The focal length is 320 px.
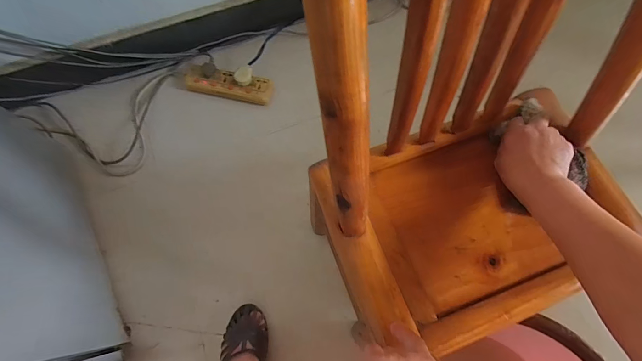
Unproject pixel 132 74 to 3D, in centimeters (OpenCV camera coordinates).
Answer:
(-49.2, -27.7, 83.2)

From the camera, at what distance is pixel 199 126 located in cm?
79.9

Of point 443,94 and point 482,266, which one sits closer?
point 443,94

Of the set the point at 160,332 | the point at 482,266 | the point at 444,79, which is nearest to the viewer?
the point at 444,79

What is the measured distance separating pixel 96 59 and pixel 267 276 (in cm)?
66.4

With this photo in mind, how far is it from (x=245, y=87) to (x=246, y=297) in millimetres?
496

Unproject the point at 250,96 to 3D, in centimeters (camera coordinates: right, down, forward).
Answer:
(-17.8, -21.0, 80.0)

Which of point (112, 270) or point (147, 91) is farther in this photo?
point (147, 91)

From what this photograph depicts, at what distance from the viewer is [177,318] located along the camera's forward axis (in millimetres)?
624

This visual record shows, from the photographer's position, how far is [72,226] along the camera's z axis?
662 mm

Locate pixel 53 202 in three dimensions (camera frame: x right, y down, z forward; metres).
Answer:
(-0.520, 0.043, 0.620)

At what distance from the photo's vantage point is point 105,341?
2.475ft

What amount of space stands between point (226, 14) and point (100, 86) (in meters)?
0.38

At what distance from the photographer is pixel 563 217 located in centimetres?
30.6

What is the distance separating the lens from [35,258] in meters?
0.55

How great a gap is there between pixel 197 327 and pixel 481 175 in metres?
0.57

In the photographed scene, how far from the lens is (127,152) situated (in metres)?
0.76

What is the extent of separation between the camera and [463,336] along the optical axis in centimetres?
34.7

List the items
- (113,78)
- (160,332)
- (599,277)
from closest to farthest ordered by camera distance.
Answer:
(599,277)
(160,332)
(113,78)

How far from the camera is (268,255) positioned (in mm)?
692

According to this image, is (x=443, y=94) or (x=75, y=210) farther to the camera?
(x=75, y=210)

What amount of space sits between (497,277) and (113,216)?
0.73m

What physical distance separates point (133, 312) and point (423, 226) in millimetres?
591
